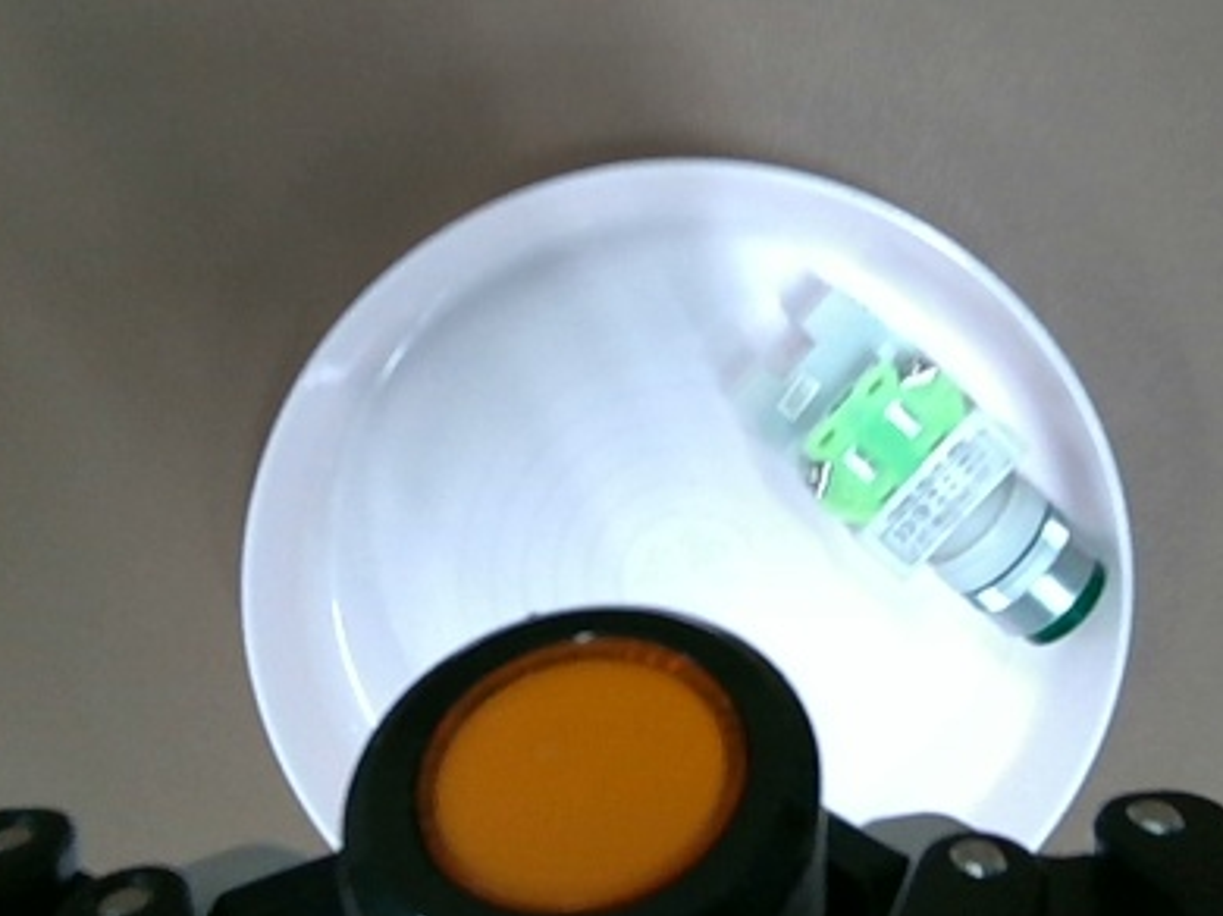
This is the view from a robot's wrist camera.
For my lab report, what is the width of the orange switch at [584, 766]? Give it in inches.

Approx. 1 inch.

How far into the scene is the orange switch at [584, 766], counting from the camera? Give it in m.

Approx. 0.10 metres.

